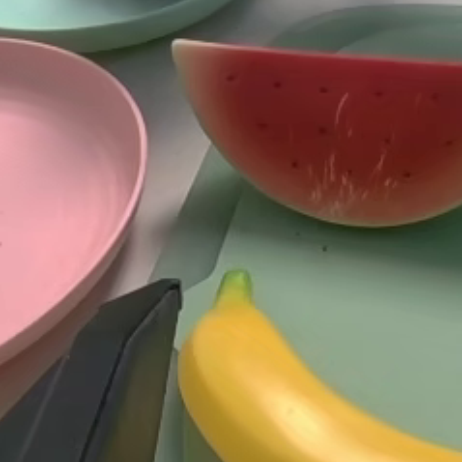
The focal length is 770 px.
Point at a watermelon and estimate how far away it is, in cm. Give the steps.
Position in the image: (360, 142)
Edges: (355, 225), (367, 57)
Span in pixels = sqrt((367 - 355)^2 + (225 - 57)^2) = 168 px
True span ≈ 6.2 cm
Distance = focal length * true span / span in pixels = 770 * 6.2 / 168 = 28.4 cm
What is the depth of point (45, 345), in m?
0.268
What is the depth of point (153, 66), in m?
0.376
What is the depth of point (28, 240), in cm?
29.7
